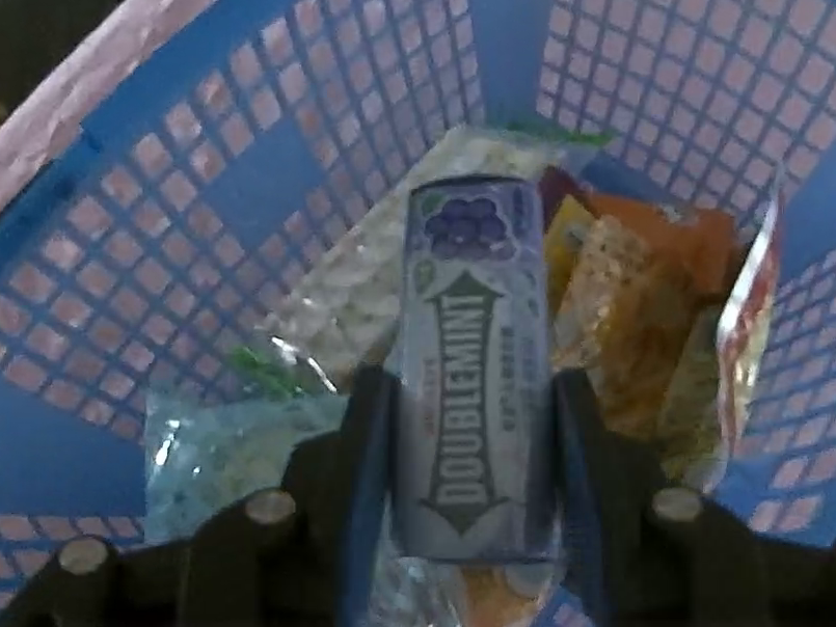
**Question:** Suppose each object is pasted where the other one was. Is the snack packets at 636,306 now to the left or right of the Doublemint gum pack?
**Answer:** Left

**Question:** In 'from the camera, the Doublemint gum pack is on the ___ of the snack packets at 636,306', which option is incorrect, right or left?
**Answer:** Right

